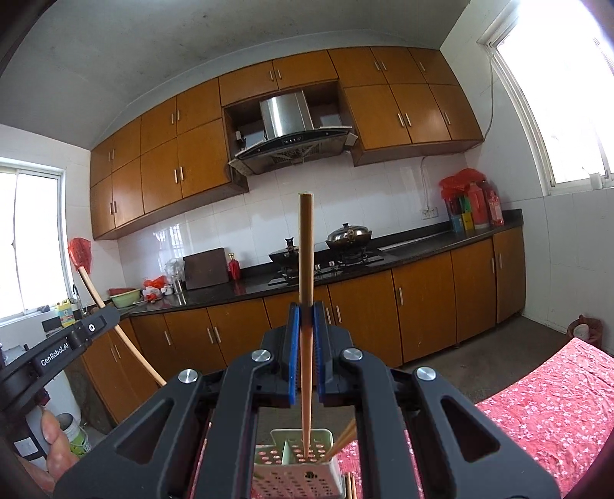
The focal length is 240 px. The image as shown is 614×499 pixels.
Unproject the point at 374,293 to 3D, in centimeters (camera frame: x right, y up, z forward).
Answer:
(39.0, -25.0, 131.5)

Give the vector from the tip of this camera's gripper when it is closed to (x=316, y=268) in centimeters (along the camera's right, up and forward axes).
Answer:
(5.7, -8.2, 136.5)

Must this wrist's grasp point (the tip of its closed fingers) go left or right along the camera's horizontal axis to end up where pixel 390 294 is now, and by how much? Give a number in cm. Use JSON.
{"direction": "right", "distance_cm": 49.0}

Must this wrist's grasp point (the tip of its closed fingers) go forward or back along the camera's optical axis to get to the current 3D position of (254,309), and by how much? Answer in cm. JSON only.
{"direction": "forward", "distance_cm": 122.2}

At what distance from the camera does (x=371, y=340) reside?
1335 mm

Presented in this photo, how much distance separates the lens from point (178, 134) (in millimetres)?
1521

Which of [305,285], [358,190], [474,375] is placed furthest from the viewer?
[358,190]

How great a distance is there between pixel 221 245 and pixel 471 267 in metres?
1.919

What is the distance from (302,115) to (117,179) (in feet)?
5.655

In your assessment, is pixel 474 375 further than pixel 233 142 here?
No

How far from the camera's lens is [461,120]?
4.619 ft

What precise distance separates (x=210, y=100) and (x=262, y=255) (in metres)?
1.361

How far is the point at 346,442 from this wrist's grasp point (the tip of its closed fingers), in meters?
0.129

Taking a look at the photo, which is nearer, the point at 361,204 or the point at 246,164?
the point at 246,164

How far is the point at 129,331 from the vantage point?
1380 mm

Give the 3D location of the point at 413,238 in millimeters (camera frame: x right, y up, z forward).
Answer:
(882, 89, 1830)

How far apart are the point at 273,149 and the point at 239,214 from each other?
692 mm

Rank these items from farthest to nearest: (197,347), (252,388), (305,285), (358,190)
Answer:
1. (358,190)
2. (197,347)
3. (305,285)
4. (252,388)

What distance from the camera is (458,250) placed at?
127.0 cm

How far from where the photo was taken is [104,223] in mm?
1609

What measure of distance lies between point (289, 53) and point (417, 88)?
1.090m

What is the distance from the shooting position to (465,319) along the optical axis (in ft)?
4.256

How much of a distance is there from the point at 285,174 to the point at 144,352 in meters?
1.885

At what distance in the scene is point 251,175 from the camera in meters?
1.894

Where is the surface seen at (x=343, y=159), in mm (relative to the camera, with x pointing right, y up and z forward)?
(302, 742, 1850)

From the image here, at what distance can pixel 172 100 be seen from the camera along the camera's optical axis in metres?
1.506

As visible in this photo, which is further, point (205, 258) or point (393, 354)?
point (205, 258)
